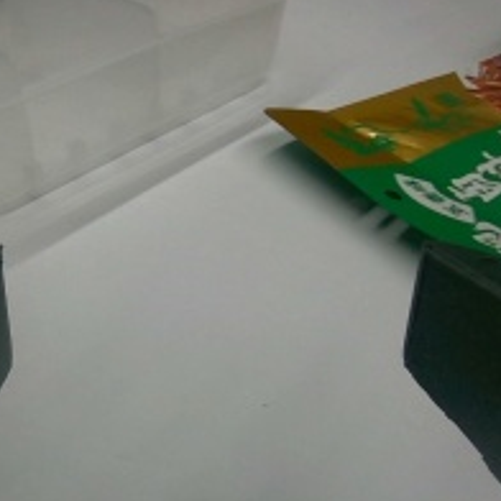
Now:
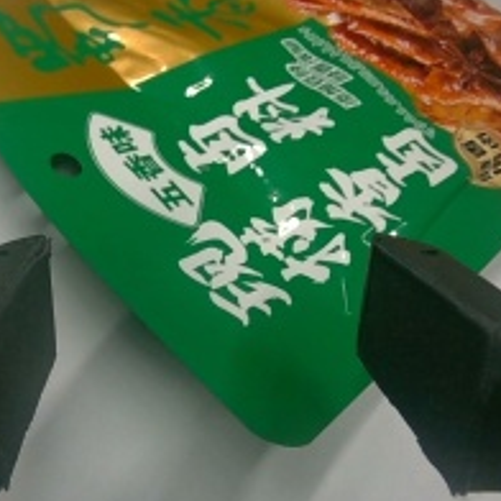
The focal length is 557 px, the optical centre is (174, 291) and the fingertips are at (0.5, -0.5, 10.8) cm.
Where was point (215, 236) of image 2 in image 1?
[488, 228]
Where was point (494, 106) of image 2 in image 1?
out of view
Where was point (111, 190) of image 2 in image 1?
[422, 207]
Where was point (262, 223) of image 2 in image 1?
out of view
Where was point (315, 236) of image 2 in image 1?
out of view
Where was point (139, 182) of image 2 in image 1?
[435, 204]
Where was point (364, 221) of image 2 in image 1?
out of view
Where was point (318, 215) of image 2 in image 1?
out of view
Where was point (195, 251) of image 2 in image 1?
[480, 233]
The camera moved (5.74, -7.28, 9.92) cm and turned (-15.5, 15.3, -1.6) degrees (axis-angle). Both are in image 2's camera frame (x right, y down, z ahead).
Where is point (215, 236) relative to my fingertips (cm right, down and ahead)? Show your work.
Match in image 1: (488, 228)
Lens distortion: small
Without the rotation = (488, 228) rotated by (15.5, -15.3, 1.6) degrees = (330, 88)
Shift in y = 88 - 236 = -148 px
Pixels from centre = 88 - 291 = -203 px
Depth = (focal length × move down - pixels from centre × move ahead) / shift = (557 × (-7.28) - (-203) × 9.92) / (-148) = (-4054.96 - (-2013.76)) / (-148) = -2041.2 / (-148) = 13.8 cm
Right of the camera = (x - centre x) × depth / focal length = (215 - 174) × 13.8 / 557 = 1.0 cm
Down from the camera = (y - centre y) × depth / focal length = (236 - 291) × 13.8 / 557 = -1.4 cm
Offset = (right, down, depth) - fingertips = (1.0, -1.4, 13.8) - (0.5, -0.5, 10.8) = (0.5, -0.9, 3.0) cm
Would closing now pinch that exact spot? no
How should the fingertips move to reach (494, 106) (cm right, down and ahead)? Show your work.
Match in image 1: out of view, so can't triangulate
Depth ≈ 19.3 cm
Right of the camera = (x - centre x) × depth / focal length = (494 - 174) × 19.3 / 557 = 11.1 cm
Down from the camera = (y - centre y) × depth / focal length = (106 - 291) × 19.3 / 557 = -6.4 cm
Offset = (right, down, depth) - fingertips = (11.1, -6.4, 19.3) - (0.5, -0.5, 10.8) = (10.6, -5.9, 8.5) cm
Would closing now pinch that exact spot? no
